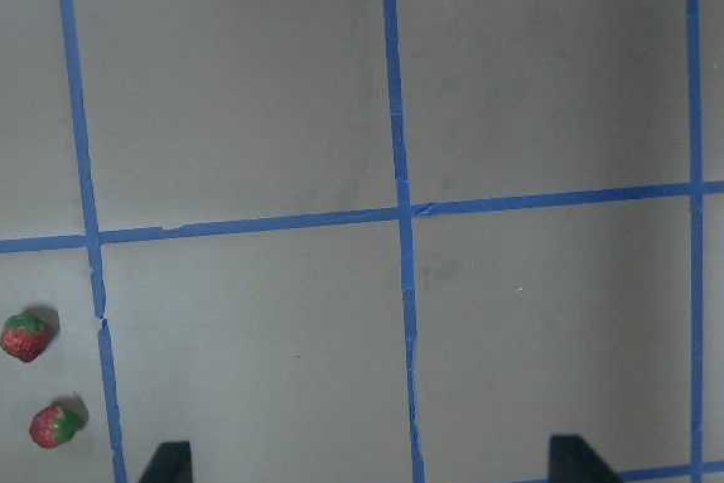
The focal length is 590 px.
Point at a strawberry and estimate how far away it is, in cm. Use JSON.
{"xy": [27, 334], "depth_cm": 43.2}
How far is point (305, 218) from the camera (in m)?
0.458
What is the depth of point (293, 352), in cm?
46.8
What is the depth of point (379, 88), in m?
0.449
